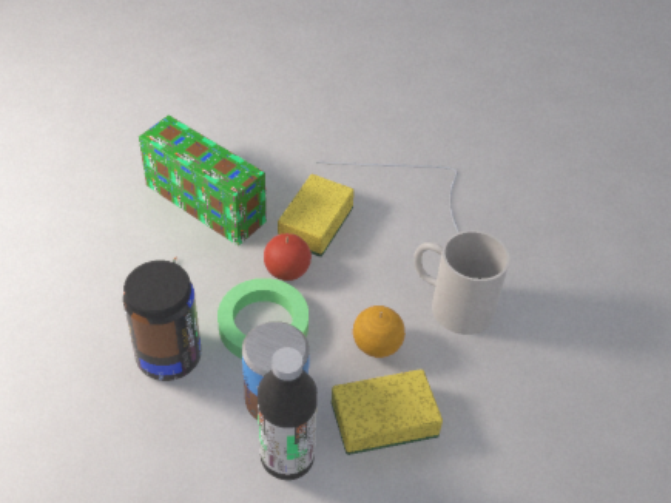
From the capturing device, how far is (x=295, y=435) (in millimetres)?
954

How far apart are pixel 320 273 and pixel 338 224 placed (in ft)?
0.26

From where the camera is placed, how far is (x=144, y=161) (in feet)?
4.16

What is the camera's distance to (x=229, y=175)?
1.19 meters

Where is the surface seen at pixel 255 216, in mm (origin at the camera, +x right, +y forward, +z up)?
(-109, 1237, 47)

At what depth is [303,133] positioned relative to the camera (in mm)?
1393

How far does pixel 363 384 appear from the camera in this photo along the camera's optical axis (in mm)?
1068

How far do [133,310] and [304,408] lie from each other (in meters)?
0.23

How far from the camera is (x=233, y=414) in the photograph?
107.6cm

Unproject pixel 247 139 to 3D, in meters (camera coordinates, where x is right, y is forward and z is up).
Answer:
(-0.133, 1.380, 0.169)

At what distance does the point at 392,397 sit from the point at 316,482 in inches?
5.01

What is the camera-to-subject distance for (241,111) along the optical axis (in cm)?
142.0

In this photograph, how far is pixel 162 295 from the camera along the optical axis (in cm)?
100.8

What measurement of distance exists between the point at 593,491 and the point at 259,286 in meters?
0.45

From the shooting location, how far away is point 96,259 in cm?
121.6

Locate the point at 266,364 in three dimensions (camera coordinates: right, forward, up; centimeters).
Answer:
(-7.5, 99.2, -12.2)
